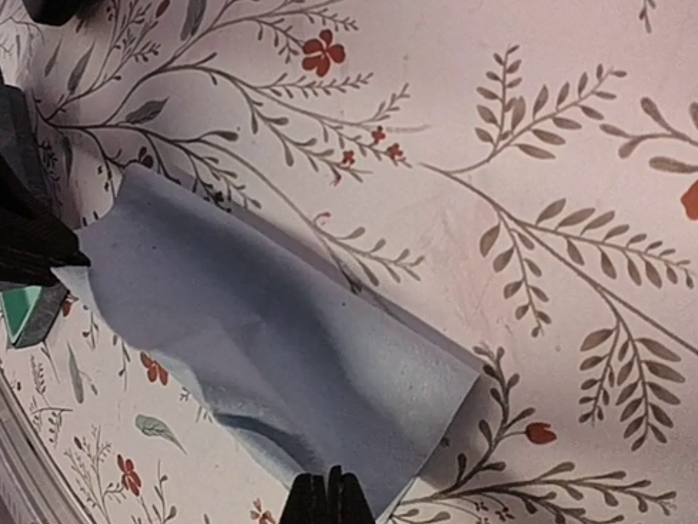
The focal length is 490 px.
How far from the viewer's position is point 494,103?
102 mm

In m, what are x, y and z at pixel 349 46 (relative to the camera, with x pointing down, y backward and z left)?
(-0.057, -0.122, 0.000)

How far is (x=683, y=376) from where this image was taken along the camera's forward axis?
0.266ft

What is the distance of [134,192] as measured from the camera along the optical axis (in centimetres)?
16.1

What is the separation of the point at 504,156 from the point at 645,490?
0.080 metres

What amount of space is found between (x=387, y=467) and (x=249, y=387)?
43mm

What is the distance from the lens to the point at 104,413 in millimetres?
192

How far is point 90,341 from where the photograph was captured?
0.196 m

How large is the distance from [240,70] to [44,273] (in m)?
0.086

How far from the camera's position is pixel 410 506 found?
0.114 m

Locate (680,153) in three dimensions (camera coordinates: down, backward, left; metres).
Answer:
(-0.021, -0.081, -0.067)

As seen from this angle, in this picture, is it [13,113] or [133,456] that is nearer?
[133,456]

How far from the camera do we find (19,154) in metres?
0.211

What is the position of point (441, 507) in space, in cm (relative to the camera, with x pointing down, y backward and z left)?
(6.1, -10.9, -2.4)

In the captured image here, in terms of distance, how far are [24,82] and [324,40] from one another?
246 mm

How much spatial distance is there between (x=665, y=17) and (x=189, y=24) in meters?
0.153

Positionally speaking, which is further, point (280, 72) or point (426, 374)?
point (280, 72)

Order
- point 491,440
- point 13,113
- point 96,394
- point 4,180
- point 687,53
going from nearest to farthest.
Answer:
point 687,53
point 491,440
point 4,180
point 96,394
point 13,113

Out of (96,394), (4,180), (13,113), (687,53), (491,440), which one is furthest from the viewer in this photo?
(13,113)

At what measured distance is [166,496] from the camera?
0.557ft

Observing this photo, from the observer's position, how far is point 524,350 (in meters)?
0.099

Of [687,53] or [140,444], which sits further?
[140,444]

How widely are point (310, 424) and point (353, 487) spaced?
0.034 m
